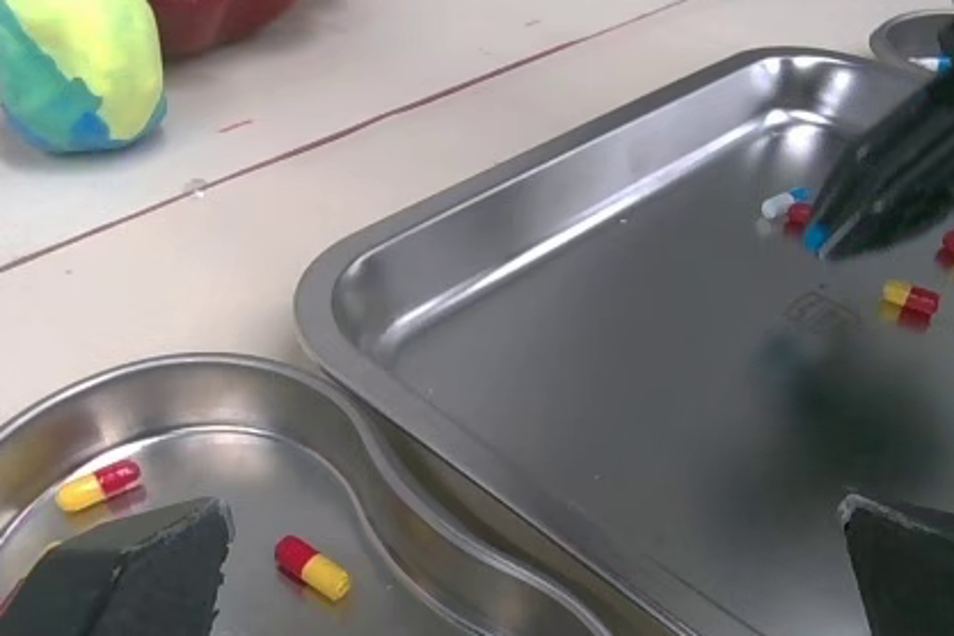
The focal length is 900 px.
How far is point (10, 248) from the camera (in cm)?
30.1
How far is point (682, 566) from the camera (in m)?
0.217
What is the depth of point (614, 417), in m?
0.255
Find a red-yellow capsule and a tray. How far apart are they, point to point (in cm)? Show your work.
Red-yellow capsule: pixel (120, 477), depth ≈ 22.6 cm
Tray: pixel (632, 362), depth ≈ 27.3 cm
Offset in the image plane ≈ 14.2 cm
Depth offset = 27.3 − 22.6 = 4.7 cm
Total distance = √(offset in the image plane² + depth offset²) = √(14.2² + 4.7²) = 15.0 cm
